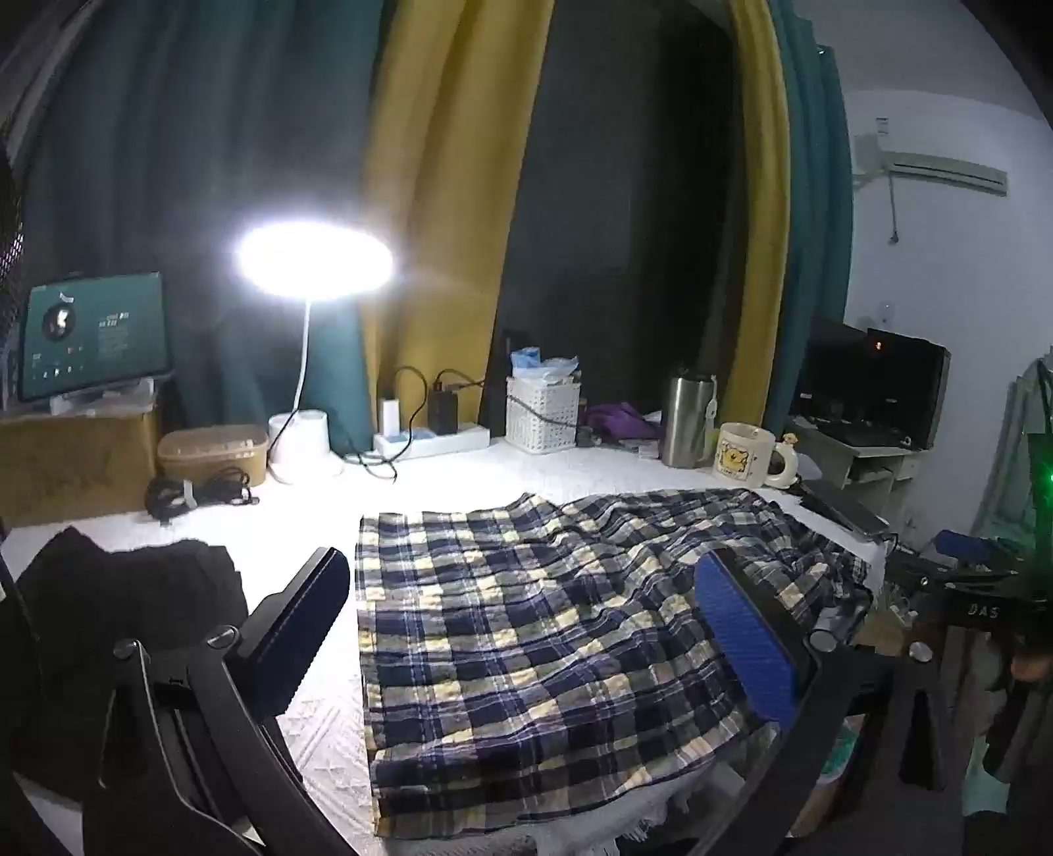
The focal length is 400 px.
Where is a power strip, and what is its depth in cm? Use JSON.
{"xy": [427, 442], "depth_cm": 61.8}
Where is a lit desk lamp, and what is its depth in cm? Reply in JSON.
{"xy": [308, 264], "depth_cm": 39.5}
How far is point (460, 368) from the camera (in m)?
0.659
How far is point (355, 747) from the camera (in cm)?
16.6
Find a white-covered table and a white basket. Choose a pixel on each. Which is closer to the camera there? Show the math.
White-covered table: pixel (427, 475), depth ≈ 55.6 cm
White basket: pixel (543, 415), depth ≈ 64.5 cm
Depths: 55.6 < 64.5
Answer: white-covered table
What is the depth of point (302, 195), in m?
0.403
